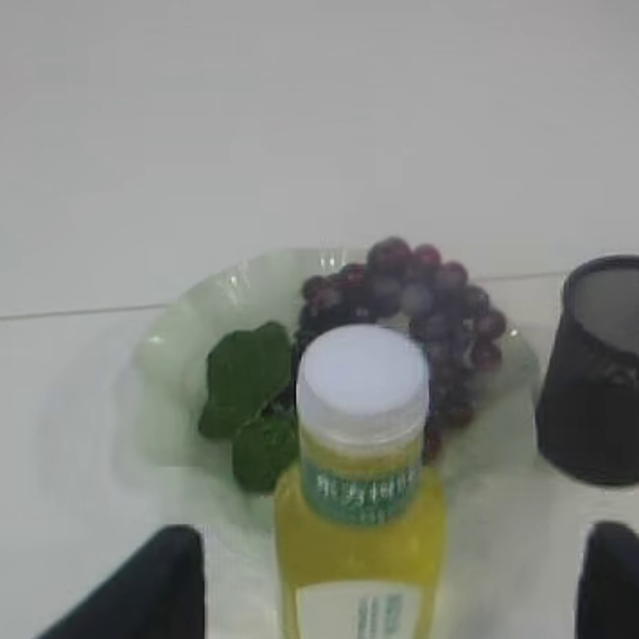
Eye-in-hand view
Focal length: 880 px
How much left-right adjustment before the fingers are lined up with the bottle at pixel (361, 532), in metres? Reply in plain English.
Maybe 0.008 m left.
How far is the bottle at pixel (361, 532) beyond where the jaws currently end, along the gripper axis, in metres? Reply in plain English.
0.150 m along the approach axis.
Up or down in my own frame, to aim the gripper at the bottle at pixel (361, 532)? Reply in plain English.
It's down in the gripper's frame.
